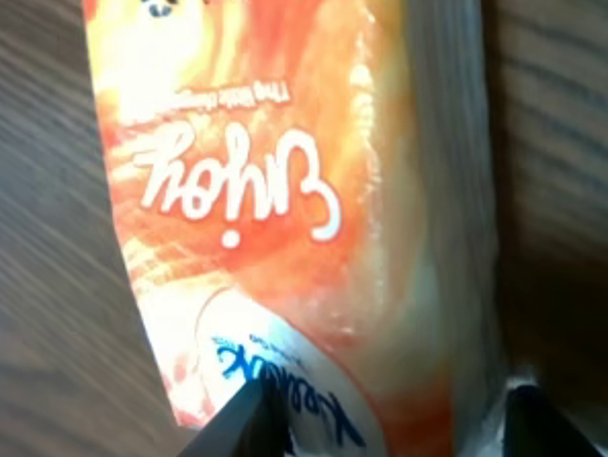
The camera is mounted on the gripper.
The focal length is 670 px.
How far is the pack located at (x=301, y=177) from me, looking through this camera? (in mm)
The camera sees the pack located at (x=301, y=177) at a depth of 75mm.
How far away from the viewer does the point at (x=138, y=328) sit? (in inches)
From where the picture was taken, the point at (x=138, y=328) is about 6.2in away.
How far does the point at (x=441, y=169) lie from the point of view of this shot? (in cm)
The z-distance from the camera to the point at (x=441, y=169) is 7.5cm.
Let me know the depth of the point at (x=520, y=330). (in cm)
From the viewpoint of this photo, the point at (x=520, y=330) is 9.7cm away.
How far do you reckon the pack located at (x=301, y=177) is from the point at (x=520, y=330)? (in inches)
Between the pack located at (x=301, y=177) and the point at (x=520, y=330), the distance is 1.8in.
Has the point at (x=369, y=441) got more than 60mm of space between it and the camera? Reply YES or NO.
YES
